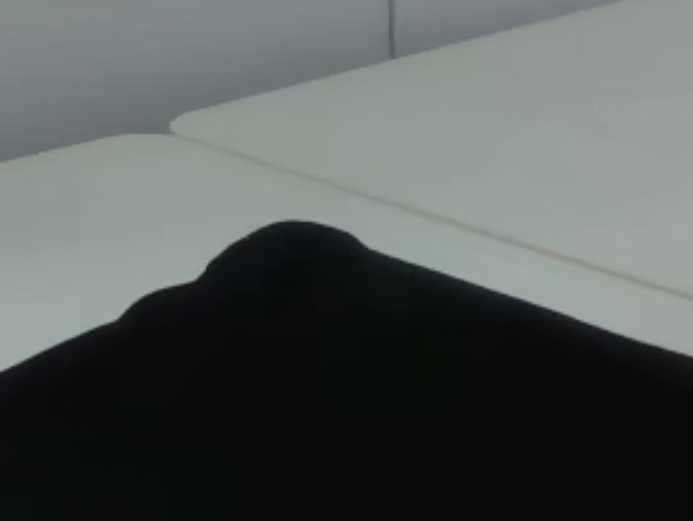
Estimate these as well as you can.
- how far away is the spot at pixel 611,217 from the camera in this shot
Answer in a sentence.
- The camera is 645mm from the spot at pixel 611,217.
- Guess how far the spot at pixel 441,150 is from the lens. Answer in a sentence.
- It's 751mm away.
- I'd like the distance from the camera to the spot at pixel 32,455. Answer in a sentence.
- The depth is 454mm.
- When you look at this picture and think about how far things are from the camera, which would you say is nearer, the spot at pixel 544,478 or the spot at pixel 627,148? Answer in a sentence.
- It's the spot at pixel 544,478.
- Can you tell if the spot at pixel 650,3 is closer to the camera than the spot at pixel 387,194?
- no
